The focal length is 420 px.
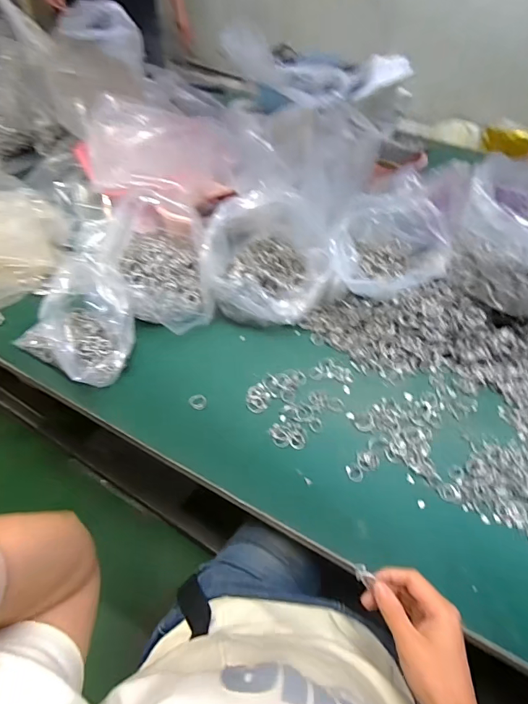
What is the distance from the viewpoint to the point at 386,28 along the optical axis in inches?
81.86

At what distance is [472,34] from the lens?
1862mm

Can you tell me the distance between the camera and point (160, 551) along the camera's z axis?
121.6cm

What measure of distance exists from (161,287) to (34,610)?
520 millimetres

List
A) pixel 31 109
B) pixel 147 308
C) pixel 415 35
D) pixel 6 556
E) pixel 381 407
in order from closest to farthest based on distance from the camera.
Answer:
pixel 6 556 → pixel 381 407 → pixel 147 308 → pixel 31 109 → pixel 415 35

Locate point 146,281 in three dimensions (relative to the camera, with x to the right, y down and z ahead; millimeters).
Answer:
(-191, -107, 681)

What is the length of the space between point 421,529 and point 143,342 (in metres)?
0.47

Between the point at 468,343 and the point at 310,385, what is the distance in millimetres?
252

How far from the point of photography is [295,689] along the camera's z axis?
21.9cm

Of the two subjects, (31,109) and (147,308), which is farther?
(31,109)

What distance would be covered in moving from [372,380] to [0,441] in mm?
1237

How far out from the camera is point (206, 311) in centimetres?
67.5

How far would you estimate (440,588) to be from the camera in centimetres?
42.8

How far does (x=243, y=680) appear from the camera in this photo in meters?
0.22

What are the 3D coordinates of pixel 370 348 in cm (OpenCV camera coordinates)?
(16.7, 0.1, 67.2)

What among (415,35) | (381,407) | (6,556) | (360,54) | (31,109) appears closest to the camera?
(6,556)

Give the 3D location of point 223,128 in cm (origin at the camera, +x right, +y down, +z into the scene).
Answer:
(-9.4, -48.8, 99.2)

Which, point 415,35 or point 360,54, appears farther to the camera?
point 360,54

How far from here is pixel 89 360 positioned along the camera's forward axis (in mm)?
601

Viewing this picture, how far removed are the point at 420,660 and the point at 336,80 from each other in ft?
3.67

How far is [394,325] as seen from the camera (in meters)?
0.66

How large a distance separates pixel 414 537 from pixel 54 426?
1.12 m

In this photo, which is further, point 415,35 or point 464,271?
point 415,35
